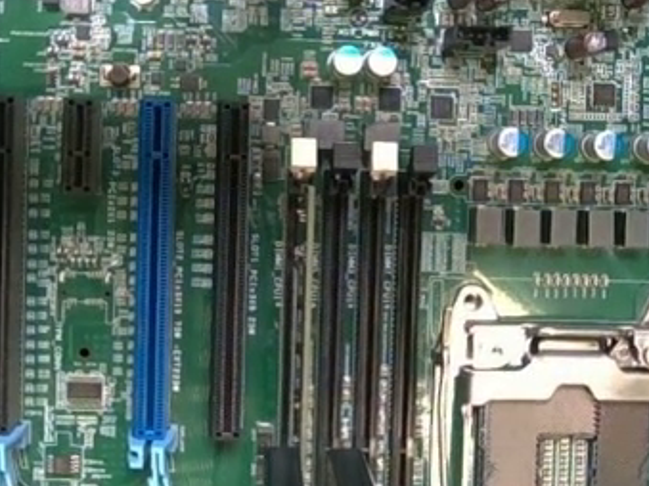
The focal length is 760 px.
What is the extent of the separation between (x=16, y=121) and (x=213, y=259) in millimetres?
64

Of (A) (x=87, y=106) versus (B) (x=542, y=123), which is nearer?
(A) (x=87, y=106)

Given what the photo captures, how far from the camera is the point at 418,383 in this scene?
0.216m

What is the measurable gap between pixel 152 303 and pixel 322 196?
5.4 centimetres

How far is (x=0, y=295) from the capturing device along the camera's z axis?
0.198 metres

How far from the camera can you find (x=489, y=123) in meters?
0.213

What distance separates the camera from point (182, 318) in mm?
208

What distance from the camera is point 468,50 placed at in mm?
209

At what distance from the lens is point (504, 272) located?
217 mm

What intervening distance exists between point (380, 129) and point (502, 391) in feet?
0.262

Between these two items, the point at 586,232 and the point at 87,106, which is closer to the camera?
the point at 87,106

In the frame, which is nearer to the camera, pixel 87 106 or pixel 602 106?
pixel 87 106

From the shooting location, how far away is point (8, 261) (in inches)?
7.66

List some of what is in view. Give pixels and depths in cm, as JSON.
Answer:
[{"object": "socket", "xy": [575, 441], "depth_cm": 22.2}]

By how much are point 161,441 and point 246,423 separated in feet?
0.081

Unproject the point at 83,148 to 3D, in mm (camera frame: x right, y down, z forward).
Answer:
(-64, -25, 195)

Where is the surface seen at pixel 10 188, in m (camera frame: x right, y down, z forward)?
(-0.084, -0.015, 0.195)

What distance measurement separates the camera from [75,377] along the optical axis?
0.206 m
